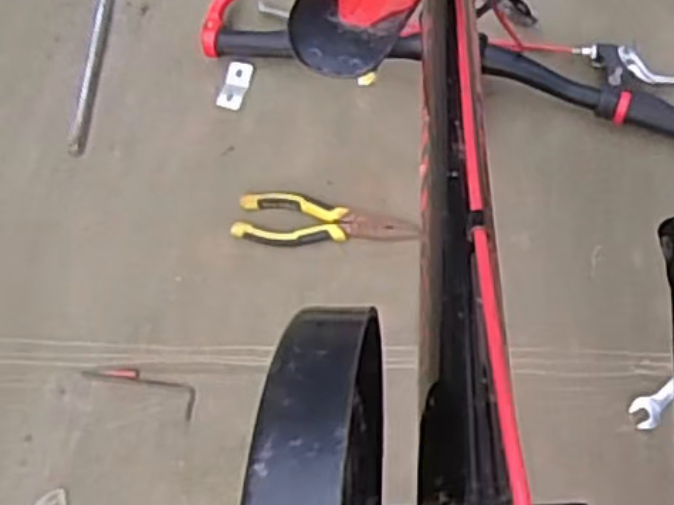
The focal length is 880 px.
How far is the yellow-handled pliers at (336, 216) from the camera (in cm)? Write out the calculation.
Edge pixels: (230, 228), (419, 229)
Actual size across the line of sight ≈ 18.4 cm
Size in pixels = √((419 − 230)² + (229 − 228)²) = 189 px
Depth = focal length × actual size / size in pixels = 880 × 18.4 / 189 = 85.7 cm
